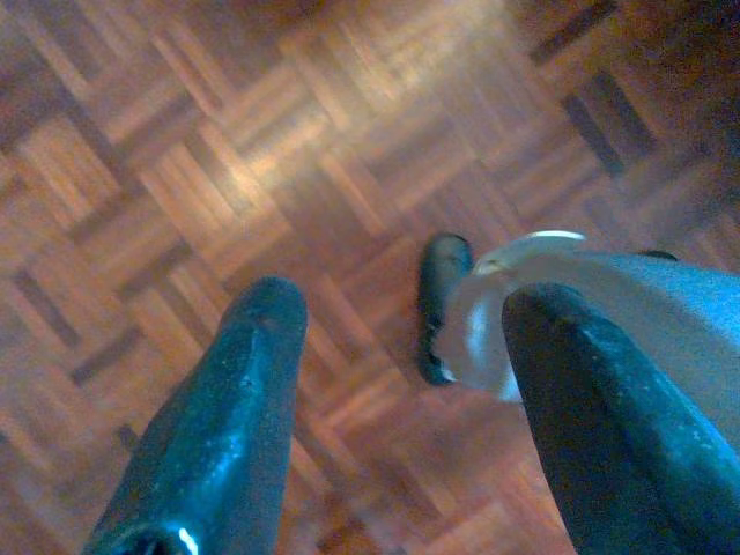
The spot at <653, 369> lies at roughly 65 mm from the camera.
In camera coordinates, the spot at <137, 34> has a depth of 618 mm.
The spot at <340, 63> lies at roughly 612 mm from the camera.
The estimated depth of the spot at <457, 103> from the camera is 613 mm.
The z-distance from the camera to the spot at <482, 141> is 620 mm.
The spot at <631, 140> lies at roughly 619 mm from the camera.
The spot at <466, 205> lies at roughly 631 mm from the camera.
